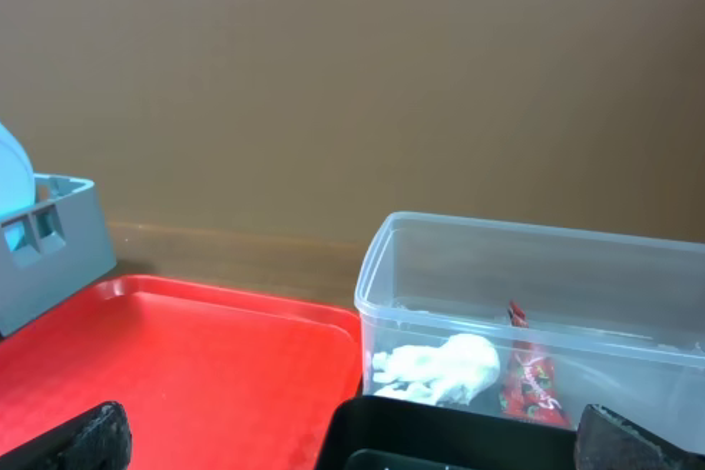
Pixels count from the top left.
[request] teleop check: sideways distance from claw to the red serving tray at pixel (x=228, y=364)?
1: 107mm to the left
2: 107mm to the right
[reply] 1: 107mm to the left
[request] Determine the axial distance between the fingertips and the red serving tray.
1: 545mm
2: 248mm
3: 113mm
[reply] 2: 248mm
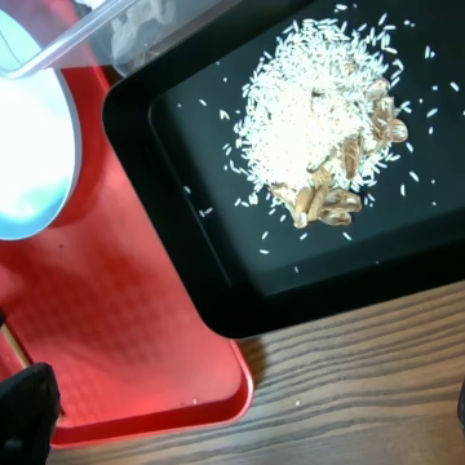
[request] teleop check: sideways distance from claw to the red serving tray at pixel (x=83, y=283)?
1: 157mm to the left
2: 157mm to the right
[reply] 1: 157mm to the left
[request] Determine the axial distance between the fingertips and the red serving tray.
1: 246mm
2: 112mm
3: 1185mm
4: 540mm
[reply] 1: 246mm
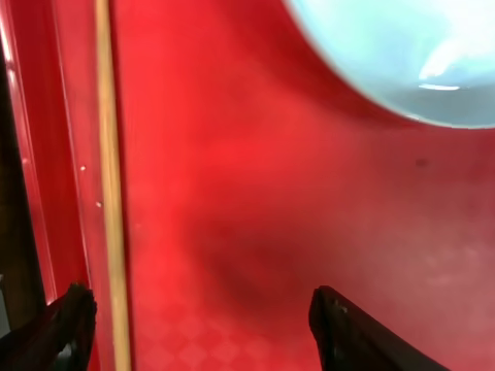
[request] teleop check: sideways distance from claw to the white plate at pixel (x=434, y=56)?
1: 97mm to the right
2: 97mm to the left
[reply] 1: 97mm to the right
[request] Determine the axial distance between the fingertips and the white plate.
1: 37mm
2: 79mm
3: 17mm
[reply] 2: 79mm
